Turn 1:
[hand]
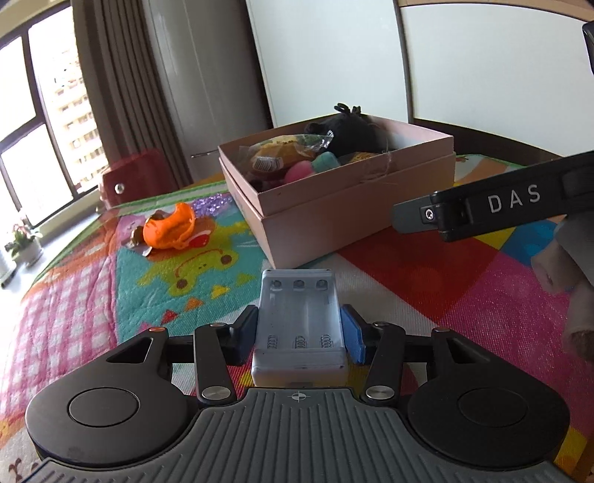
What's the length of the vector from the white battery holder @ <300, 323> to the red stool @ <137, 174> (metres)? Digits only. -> 0.800
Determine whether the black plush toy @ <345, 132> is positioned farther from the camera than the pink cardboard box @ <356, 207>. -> Yes
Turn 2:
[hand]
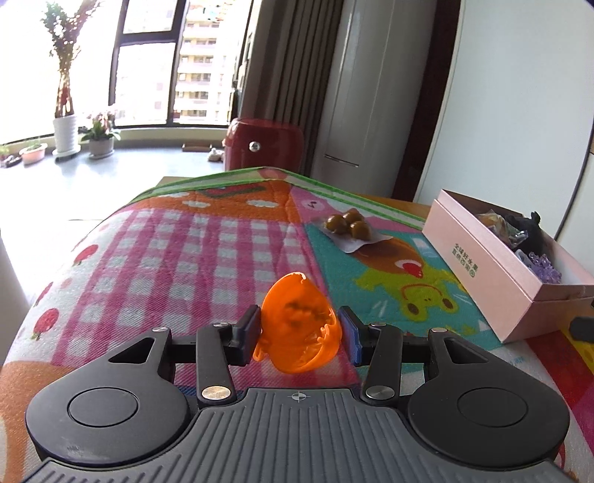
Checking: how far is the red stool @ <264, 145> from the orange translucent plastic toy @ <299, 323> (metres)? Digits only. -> 0.709
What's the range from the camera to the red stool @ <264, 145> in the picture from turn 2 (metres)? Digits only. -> 0.753
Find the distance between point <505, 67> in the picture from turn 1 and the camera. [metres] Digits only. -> 0.224
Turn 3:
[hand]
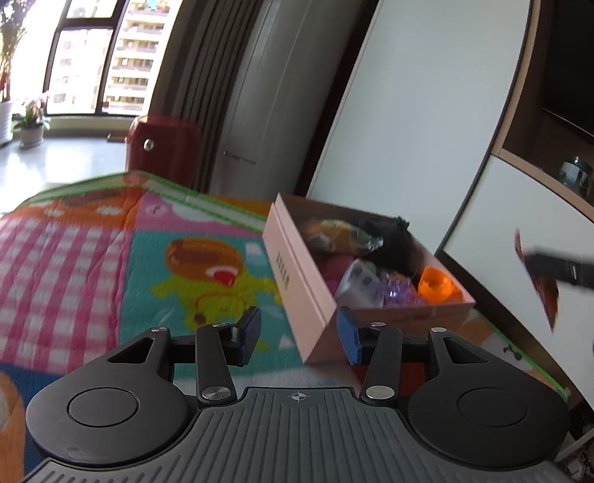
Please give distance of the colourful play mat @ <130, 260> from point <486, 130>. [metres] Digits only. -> 0.530
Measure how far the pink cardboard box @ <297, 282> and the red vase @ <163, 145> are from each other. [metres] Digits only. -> 0.685
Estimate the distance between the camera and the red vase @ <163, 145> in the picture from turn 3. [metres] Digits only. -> 0.698
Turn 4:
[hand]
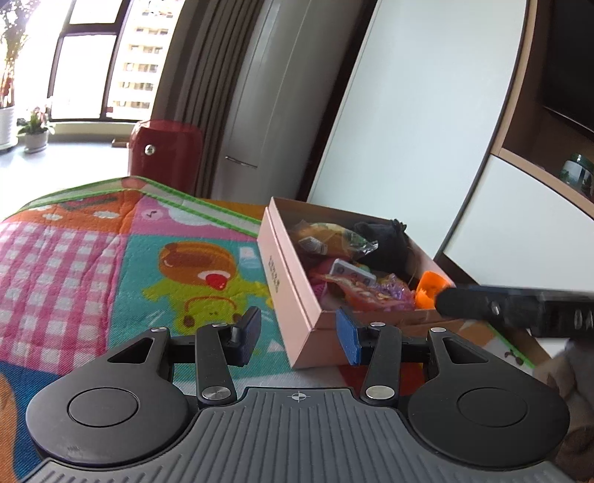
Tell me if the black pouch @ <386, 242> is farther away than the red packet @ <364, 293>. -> Yes
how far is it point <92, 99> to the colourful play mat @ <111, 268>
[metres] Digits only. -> 2.853
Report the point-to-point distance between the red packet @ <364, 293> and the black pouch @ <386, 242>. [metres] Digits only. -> 0.106
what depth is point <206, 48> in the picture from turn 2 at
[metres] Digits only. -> 2.087
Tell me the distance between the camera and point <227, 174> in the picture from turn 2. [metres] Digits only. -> 0.393
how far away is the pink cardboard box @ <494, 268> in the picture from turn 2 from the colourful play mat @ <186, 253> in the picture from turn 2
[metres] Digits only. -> 0.270
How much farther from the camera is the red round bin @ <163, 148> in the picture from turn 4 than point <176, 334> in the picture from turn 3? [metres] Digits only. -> 0.506
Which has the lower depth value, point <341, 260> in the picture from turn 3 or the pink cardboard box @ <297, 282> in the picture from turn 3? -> pink cardboard box @ <297, 282> in the picture from turn 3
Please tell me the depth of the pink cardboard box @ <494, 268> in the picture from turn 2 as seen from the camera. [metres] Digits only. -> 0.208
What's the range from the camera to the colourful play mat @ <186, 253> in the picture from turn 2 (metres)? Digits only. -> 0.216
